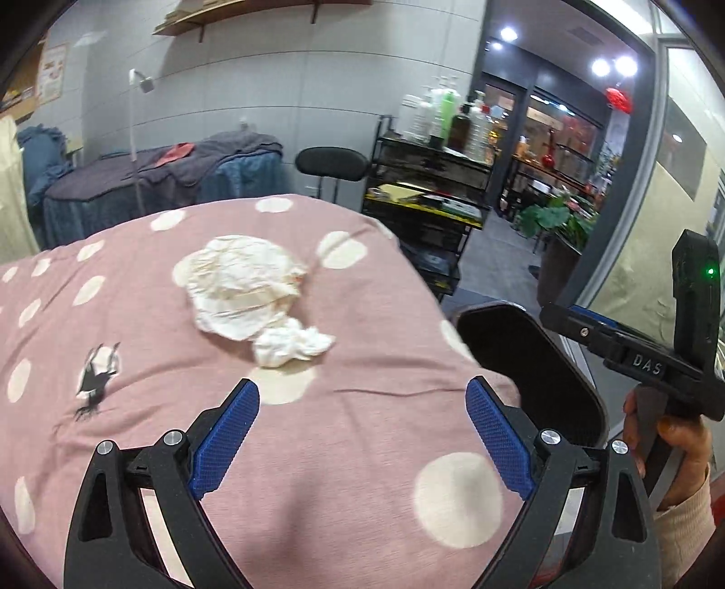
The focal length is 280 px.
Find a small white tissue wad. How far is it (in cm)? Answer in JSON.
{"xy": [292, 345], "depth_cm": 25.1}
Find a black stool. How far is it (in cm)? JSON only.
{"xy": [331, 163], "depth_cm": 102.1}
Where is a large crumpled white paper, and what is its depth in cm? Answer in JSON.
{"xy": [240, 286], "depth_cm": 27.2}
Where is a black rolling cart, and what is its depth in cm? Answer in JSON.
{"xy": [426, 200], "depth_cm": 65.7}
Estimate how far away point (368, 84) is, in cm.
93.5
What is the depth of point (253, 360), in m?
0.267
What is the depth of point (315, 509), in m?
0.130
